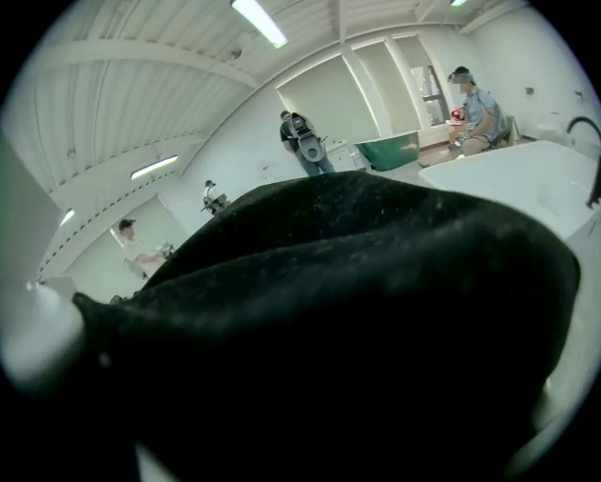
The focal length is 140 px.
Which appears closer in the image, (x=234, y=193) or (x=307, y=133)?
(x=307, y=133)

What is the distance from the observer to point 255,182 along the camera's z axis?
11.855 ft

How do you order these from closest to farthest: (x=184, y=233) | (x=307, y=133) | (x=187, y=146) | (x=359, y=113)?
(x=307, y=133) < (x=359, y=113) < (x=187, y=146) < (x=184, y=233)

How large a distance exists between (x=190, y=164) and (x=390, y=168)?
5.413 meters

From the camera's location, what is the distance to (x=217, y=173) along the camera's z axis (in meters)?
3.602

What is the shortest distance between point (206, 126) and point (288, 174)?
2585 mm

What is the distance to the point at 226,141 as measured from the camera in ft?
9.901

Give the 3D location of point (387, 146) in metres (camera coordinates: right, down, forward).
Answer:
(1.559, -1.692, 2.037)

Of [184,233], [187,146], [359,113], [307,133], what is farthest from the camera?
[184,233]

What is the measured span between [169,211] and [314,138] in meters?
4.785

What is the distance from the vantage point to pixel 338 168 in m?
2.616

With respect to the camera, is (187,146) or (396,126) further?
(187,146)

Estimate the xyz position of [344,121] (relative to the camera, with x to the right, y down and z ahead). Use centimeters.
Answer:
(94.1, -254.1, 243.2)

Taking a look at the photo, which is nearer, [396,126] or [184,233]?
[396,126]

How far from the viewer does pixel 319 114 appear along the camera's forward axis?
243.9 cm

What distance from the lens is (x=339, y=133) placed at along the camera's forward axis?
2613 millimetres

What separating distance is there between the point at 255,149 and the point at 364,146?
2515 millimetres

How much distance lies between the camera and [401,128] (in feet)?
7.197

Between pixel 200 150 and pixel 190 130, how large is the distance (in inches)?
34.73

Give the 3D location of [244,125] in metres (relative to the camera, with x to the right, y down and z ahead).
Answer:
(-1.342, -2.776, 2.739)

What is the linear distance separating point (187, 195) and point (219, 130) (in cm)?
257.4

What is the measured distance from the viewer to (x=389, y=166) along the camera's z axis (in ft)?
7.437

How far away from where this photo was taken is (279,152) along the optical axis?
3.058 metres
